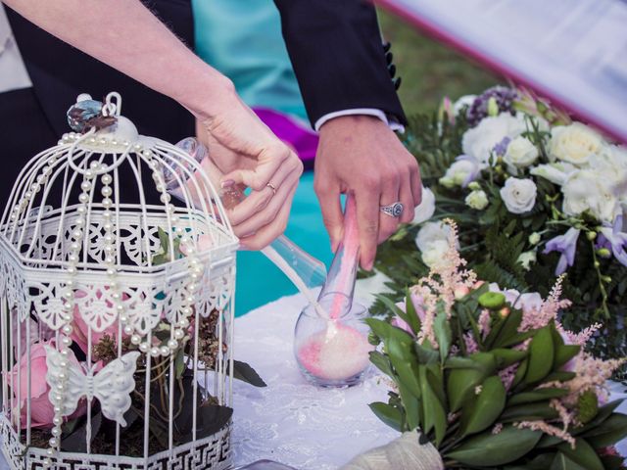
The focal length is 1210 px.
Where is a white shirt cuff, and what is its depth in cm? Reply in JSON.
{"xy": [360, 112], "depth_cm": 116.3}
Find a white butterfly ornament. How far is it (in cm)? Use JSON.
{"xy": [93, 384], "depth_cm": 88.9}
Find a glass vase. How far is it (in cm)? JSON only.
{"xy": [332, 344], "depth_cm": 107.8}
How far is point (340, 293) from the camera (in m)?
1.102
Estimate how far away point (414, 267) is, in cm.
135.7
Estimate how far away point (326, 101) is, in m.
1.175
